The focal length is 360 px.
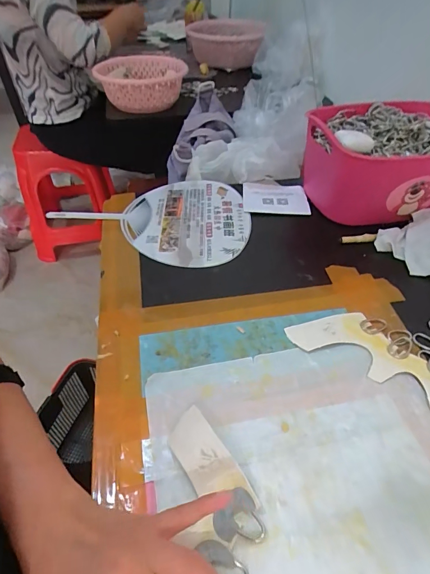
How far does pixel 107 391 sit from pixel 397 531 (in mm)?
277

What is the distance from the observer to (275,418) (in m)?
0.34

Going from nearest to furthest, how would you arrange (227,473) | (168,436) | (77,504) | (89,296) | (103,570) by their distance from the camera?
(103,570) < (77,504) < (227,473) < (168,436) < (89,296)

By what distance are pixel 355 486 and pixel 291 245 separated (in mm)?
322

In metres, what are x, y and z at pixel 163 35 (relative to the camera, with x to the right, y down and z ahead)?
(-0.217, -1.053, 1.507)

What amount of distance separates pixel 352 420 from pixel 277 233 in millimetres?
300

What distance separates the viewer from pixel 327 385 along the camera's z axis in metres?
0.37

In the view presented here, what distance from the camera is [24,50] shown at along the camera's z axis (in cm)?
107.1

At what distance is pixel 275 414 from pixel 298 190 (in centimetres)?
43.3

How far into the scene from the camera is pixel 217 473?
0.29 metres

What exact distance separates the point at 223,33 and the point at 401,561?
1242 mm

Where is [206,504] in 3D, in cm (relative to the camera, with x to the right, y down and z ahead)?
(-0.6, 14.7, 24.3)

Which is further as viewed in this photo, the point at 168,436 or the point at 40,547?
the point at 168,436

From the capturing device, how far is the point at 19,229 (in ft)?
5.47

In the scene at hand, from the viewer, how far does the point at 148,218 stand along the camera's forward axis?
1.916 feet

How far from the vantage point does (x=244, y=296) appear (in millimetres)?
458

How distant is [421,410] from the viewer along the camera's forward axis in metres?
0.35

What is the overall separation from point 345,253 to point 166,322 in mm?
279

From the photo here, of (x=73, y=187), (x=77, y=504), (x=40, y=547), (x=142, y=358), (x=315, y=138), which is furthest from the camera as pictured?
(x=73, y=187)

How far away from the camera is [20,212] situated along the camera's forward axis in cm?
168.6

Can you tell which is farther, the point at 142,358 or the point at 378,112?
the point at 378,112

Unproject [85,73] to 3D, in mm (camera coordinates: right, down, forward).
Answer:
(-401, -657, 1112)

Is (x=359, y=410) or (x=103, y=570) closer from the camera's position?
(x=103, y=570)
